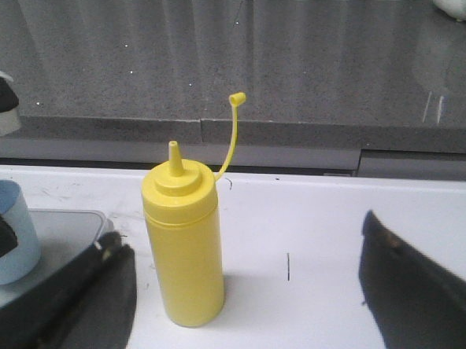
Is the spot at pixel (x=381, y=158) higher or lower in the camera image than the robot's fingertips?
higher
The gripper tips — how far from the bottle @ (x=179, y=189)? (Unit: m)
about 0.184 metres
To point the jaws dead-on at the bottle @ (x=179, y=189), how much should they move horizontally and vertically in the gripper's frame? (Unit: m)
left: 0.048 metres, then down: 0.060 metres
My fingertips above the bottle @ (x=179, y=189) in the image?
no
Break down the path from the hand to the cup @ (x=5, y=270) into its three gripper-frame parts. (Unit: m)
left: 0.215 metres, then down: 0.156 metres, then forward: 0.197 metres
